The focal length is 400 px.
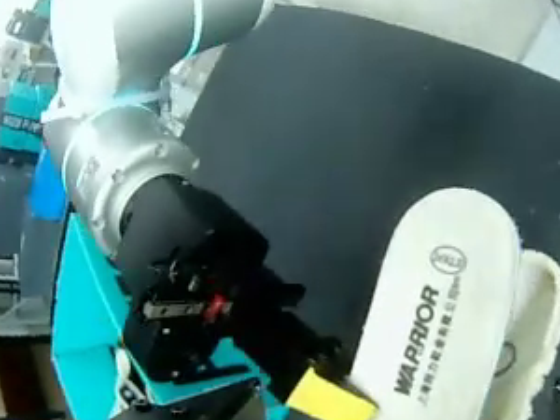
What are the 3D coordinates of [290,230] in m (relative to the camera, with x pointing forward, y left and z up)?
(0.441, -0.011, -0.023)

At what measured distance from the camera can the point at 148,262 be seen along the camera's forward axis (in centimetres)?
21.0

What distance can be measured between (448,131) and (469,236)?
0.690ft

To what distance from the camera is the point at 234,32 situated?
11.29 inches

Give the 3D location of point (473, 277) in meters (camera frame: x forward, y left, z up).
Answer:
(0.146, -0.078, -0.027)

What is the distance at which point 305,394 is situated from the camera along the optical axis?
0.168 meters

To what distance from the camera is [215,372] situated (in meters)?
0.392

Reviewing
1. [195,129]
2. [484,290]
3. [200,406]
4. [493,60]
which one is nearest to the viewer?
[200,406]

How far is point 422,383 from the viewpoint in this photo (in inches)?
5.98

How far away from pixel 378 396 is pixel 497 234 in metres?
0.094

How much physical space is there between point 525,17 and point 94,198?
49.05 inches

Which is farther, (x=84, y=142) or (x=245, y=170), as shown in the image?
(x=245, y=170)

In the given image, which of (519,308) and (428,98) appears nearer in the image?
(519,308)

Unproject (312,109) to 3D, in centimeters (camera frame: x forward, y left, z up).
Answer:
(45.0, -3.4, 11.7)

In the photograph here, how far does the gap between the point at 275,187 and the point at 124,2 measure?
0.956 ft

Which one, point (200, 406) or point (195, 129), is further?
point (195, 129)

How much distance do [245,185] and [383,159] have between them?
198 mm

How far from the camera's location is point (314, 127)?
442mm

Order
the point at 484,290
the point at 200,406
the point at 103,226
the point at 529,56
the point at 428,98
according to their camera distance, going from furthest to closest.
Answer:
the point at 529,56 > the point at 428,98 > the point at 103,226 > the point at 484,290 > the point at 200,406

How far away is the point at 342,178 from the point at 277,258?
119mm

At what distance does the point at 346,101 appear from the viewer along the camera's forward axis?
419 millimetres

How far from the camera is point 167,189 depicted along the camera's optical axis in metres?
0.231

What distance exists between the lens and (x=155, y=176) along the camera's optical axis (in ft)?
0.818
